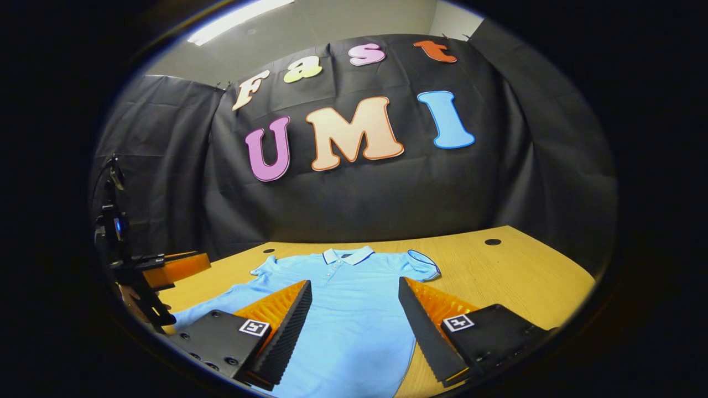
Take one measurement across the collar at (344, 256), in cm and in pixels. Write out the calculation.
Actual size ≈ 15.6 cm
Edge pixels: (323, 258), (371, 254)
Size in the image = sqrt((371 - 323)^2 + (258 - 254)^2) = 48 px
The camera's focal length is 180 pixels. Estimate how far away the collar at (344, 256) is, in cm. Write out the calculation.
Distance from the camera = focal length * actual size / size in the image = 180 * 15.6 / 48 = 58.5 cm
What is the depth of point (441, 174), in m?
0.593
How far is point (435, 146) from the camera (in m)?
0.588
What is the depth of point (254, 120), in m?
0.688
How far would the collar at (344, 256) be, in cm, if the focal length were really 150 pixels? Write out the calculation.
Distance from the camera = focal length * actual size / size in the image = 150 * 15.6 / 48 = 48.8 cm
